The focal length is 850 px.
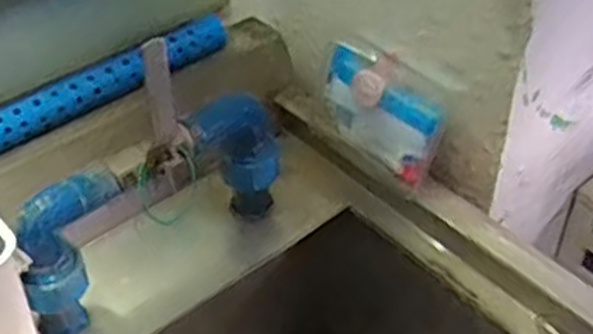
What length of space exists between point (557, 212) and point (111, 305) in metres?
0.40

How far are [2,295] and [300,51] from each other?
12.59 inches

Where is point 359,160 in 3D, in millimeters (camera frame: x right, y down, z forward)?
(48, -5, 649)

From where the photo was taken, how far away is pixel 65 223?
0.52 m

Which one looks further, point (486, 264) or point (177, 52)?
point (177, 52)

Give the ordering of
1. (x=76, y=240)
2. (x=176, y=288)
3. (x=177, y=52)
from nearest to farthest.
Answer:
(x=76, y=240), (x=176, y=288), (x=177, y=52)

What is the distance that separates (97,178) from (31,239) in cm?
5.2

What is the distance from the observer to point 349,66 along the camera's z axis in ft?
2.06

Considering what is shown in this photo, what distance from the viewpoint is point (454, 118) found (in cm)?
61.3

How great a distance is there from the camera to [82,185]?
1.687 ft

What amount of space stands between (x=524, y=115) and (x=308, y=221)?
0.591 feet

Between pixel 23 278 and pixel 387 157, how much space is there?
0.871ft

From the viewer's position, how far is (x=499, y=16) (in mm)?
536

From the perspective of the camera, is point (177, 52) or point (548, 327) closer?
point (548, 327)

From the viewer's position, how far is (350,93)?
63.4 centimetres

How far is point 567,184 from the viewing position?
28.60 inches

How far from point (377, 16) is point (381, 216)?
0.15m

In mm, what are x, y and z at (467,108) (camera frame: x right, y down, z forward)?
(121, -41, 599)

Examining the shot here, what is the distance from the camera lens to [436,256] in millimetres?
612

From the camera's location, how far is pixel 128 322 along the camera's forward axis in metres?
0.59

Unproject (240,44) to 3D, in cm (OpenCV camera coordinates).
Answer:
(-4.4, -9.8, 69.3)

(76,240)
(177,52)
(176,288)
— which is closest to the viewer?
(76,240)

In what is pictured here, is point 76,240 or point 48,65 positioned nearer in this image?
point 76,240
